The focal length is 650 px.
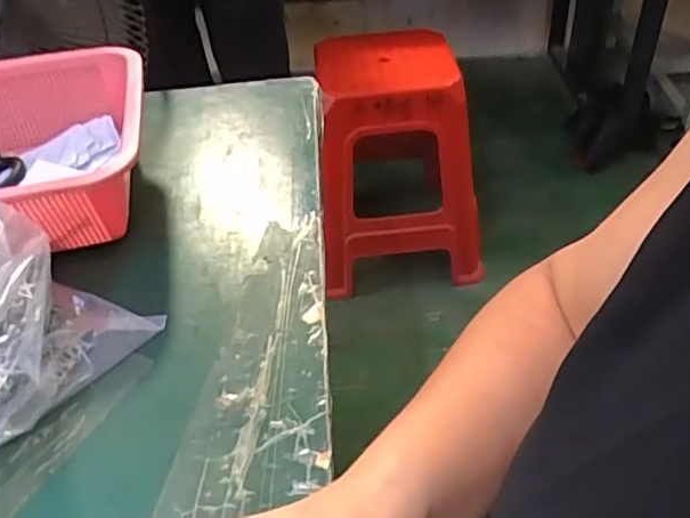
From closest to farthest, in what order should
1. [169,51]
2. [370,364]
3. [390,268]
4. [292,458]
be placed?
[292,458] → [169,51] → [370,364] → [390,268]

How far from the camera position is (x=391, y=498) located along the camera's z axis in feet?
0.837

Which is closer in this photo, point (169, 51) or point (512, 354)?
point (512, 354)

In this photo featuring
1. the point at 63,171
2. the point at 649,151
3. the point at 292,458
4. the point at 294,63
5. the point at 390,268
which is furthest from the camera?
the point at 294,63

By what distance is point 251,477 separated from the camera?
14.20 inches

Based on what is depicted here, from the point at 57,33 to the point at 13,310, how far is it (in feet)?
1.414

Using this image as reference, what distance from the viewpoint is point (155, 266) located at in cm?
49.4

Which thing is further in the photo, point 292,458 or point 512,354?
point 292,458

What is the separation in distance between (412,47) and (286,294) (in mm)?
1049

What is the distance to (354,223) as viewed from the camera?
53.90 inches

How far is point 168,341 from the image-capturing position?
443 millimetres

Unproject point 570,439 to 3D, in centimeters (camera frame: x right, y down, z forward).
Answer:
(8.0, 6.4, 22.5)

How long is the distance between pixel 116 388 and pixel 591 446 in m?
0.302

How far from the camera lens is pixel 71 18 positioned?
69.8 centimetres

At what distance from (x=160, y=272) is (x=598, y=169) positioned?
162.5cm

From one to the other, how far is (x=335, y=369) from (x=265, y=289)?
2.870ft

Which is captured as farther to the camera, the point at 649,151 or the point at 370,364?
the point at 649,151

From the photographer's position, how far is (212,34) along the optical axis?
1.130 metres

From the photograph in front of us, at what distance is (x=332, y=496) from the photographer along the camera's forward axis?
25.5 centimetres

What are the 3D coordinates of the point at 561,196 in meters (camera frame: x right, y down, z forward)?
(0.617, -0.177, 1.812)

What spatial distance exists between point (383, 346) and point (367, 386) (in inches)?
4.48

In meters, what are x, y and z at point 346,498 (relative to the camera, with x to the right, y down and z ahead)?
(0.001, 0.094, 0.254)

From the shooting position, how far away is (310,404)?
0.392 meters
